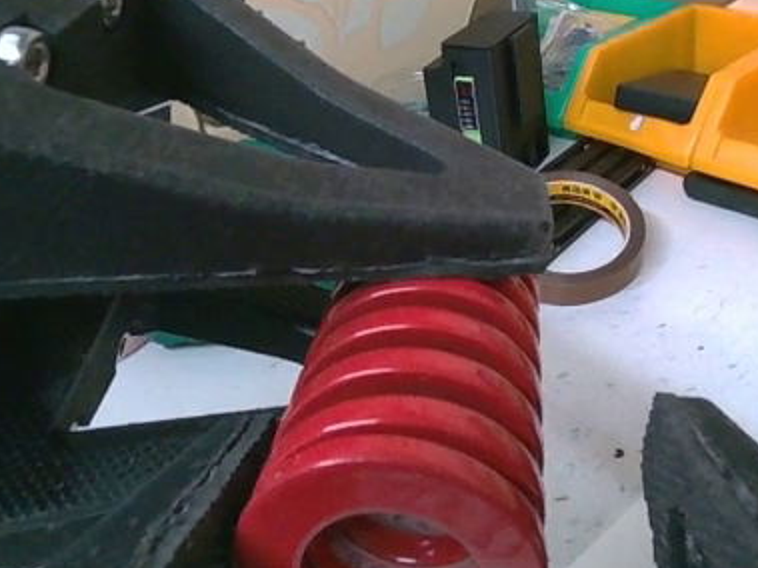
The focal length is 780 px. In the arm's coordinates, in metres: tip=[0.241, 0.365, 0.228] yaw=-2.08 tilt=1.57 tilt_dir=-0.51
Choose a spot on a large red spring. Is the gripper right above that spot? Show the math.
Large red spring: at (389, 537)
Going straight down, the gripper lands at: (449, 442)
Offset right in the image ~ -0.005 m
Offset up in the image ~ -0.018 m
Image right, in the arm's axes = (cos(yaw), sin(yaw)) = (cos(-2.08), sin(-2.08)) = (-0.487, -0.873)
Image up, in the arm's axes = (-sin(yaw), cos(yaw)) = (0.873, -0.487)
Move = offset right * image right + offset up * image up = -0.005 * (-0.487, -0.873) + (-0.018) * (0.873, -0.487) = (-0.013, 0.013) m
Goal = tip + move = (0.241, 0.365) + (-0.013, 0.013) = (0.228, 0.378) m
Distance to move = sqrt((-0.013)**2 + 0.013**2) = 0.018 m
Lined up (within 0.02 m)? 0.018 < 0.02, so yes
